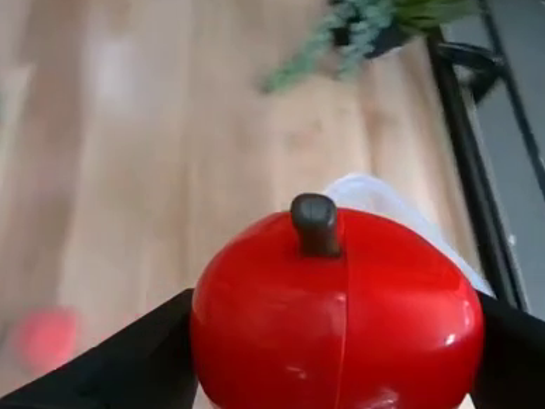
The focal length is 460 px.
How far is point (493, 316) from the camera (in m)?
0.088
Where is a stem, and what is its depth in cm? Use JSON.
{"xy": [313, 224], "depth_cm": 7.9}
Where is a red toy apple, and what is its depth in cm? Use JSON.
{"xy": [337, 345], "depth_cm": 7.5}
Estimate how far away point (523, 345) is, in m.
0.076
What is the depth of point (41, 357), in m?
0.231
